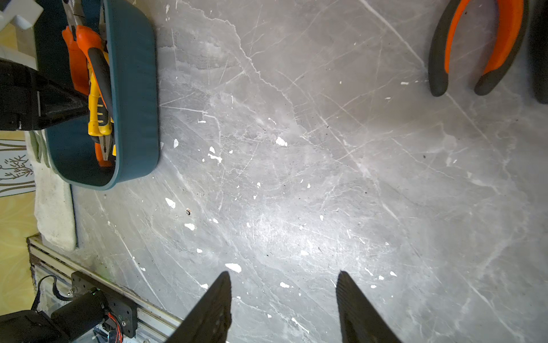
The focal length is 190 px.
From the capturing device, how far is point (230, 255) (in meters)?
0.28

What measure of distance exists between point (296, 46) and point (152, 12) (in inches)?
8.81

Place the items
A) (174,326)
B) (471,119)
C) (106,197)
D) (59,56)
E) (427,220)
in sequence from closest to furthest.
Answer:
(471,119)
(427,220)
(59,56)
(174,326)
(106,197)

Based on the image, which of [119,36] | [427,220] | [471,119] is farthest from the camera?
[119,36]

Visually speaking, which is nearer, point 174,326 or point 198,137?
point 198,137

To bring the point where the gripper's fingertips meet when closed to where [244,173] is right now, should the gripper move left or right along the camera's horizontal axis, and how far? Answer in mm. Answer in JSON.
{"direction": "left", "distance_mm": 47}

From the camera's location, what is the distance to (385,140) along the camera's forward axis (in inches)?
7.54

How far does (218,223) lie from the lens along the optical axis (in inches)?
10.90

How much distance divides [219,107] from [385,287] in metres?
0.28

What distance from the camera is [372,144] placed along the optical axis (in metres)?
0.20

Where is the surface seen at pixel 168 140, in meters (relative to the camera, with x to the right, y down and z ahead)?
(-0.168, -0.045, 0.291)

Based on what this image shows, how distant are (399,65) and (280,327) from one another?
32.1cm

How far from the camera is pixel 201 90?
26.0cm

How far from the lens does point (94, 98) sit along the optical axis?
0.24 m

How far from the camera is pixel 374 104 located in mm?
191

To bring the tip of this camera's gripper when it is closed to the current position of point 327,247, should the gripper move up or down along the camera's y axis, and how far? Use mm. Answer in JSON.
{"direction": "down", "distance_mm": 31}

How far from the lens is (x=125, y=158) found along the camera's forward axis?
0.25 meters

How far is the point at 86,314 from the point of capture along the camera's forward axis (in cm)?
36.0

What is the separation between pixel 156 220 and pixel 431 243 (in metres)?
0.38

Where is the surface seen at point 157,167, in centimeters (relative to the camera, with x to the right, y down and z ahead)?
(-19.4, -0.7, 30.5)

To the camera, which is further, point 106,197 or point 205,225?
point 106,197

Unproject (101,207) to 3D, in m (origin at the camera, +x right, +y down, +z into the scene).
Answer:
(-0.346, 0.064, 0.372)

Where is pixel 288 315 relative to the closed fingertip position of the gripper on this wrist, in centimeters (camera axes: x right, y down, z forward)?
(1.2, 12.6, 16.0)

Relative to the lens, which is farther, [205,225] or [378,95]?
[205,225]

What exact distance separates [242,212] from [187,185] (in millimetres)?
97

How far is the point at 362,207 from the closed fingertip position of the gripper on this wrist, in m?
0.14

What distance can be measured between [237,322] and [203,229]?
0.14 meters
